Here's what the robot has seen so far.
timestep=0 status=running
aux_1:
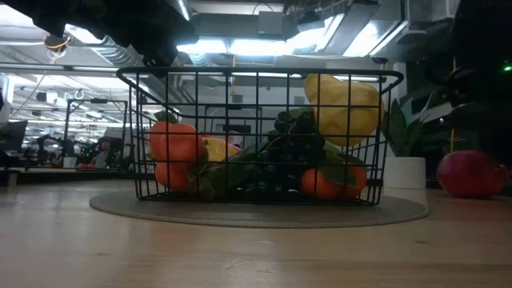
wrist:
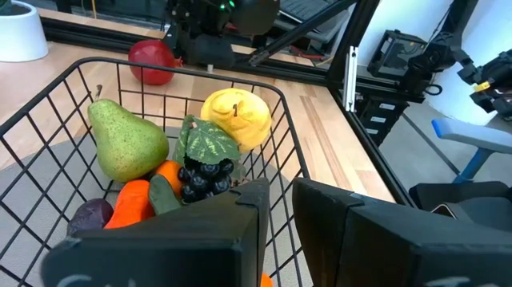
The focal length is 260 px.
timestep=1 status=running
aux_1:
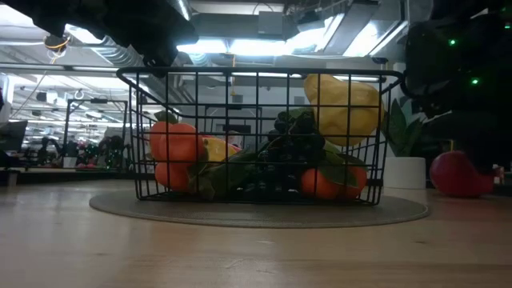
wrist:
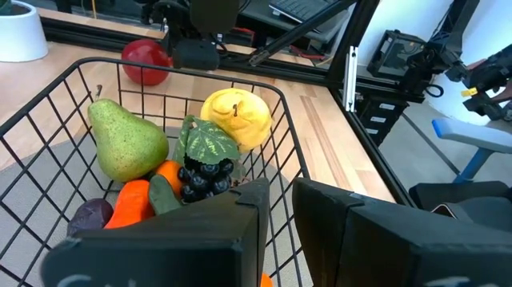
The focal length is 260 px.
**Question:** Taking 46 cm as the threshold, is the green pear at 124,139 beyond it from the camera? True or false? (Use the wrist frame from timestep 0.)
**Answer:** false

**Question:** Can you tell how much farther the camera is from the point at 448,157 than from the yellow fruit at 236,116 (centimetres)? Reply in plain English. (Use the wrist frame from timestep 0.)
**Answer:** by 192.5 cm

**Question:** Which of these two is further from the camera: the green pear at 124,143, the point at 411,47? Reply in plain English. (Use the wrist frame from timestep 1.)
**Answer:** The point at 411,47 is further.

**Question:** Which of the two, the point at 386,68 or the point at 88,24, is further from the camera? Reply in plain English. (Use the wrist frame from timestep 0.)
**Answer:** the point at 386,68

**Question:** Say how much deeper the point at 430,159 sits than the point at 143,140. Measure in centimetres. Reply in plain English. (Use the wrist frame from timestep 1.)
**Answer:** Around 184.6 cm, I think.

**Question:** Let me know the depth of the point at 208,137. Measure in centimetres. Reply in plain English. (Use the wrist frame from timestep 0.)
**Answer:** Looks like 24.1 cm.

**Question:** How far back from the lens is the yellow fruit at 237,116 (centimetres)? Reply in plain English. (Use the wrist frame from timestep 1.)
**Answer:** 26.0 cm from the camera.

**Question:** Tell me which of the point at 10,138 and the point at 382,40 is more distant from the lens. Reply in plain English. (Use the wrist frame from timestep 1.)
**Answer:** I think the point at 382,40.

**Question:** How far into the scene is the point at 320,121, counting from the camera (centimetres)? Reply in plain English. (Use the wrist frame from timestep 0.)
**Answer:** 53.5 cm from the camera.

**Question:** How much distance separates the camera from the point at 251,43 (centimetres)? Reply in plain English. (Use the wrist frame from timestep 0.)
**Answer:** Maybe 88.0 cm.

